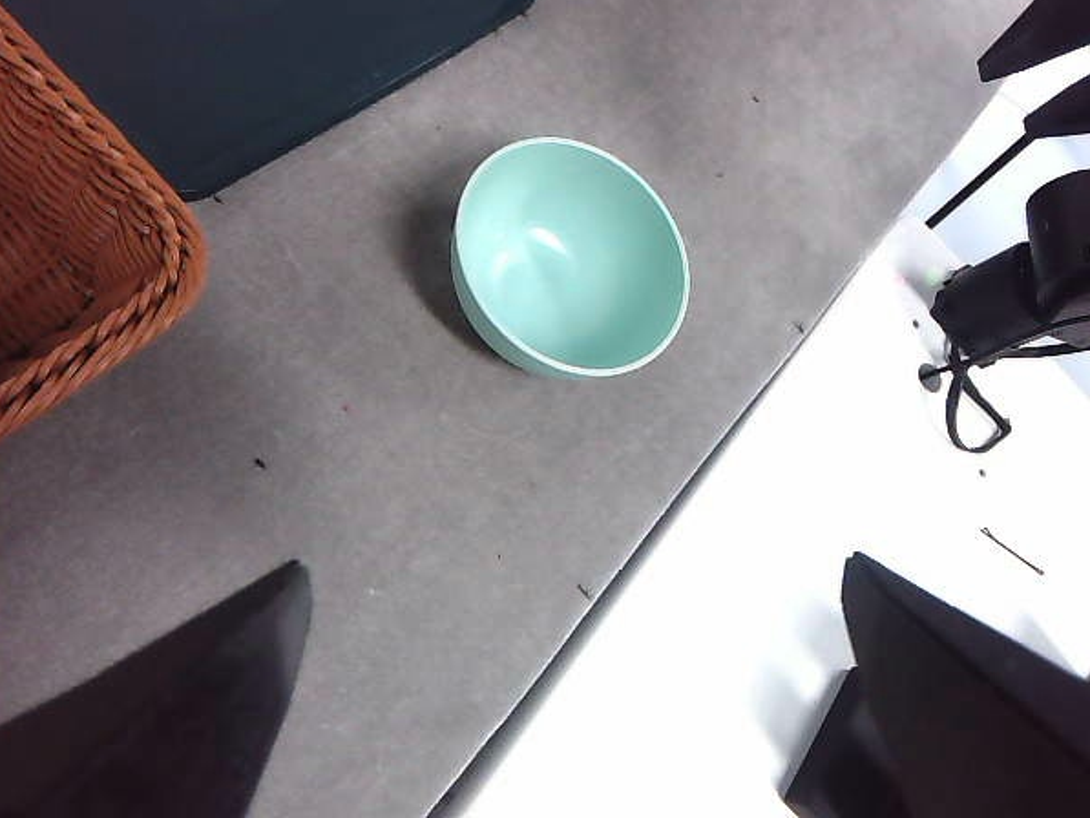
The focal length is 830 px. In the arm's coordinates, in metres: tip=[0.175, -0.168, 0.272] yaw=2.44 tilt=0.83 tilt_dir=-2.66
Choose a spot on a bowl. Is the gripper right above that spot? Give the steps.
Bowl: at (572, 280)
Where the gripper would land: (351, 676)
Error right in the picture ~ 0.095 m
Error up in the picture ~ 0.201 m
Picture right, in the arm's axes = (cos(yaw), sin(yaw)) = (cos(2.44), sin(2.44)) = (-0.764, 0.645)
Picture up, in the arm's axes = (-sin(yaw), cos(yaw)) = (-0.645, -0.764)
Move = error right * picture right + error up * picture up = 0.095 * (-0.764, 0.645) + 0.201 * (-0.645, -0.764) = (-0.202, -0.092) m
Goal = tip + move = (0.175, -0.168) + (-0.202, -0.092) = (-0.027, -0.260) m
Distance to move = sqrt((-0.202)**2 + (-0.092)**2) = 0.222 m
Lined up (within 0.02 m)? 0.222 >= 0.02, so no
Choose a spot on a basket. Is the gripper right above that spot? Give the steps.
Basket: at (94, 251)
Where the gripper would land: (351, 676)
Error right in the picture ~ -0.117 m
Error up in the picture ~ 0.152 m
Picture right, in the arm's axes = (cos(yaw), sin(yaw)) = (cos(2.44), sin(2.44)) = (-0.764, 0.645)
Picture up, in the arm's axes = (-sin(yaw), cos(yaw)) = (-0.645, -0.764)
Move = error right * picture right + error up * picture up = -0.117 * (-0.764, 0.645) + 0.152 * (-0.645, -0.764) = (-0.009, -0.192) m
Goal = tip + move = (0.175, -0.168) + (-0.009, -0.192) = (0.166, -0.360) m
Distance to move = sqrt((-0.009)**2 + (-0.192)**2) = 0.192 m
Lined up (within 0.02 m)? 0.192 >= 0.02, so no
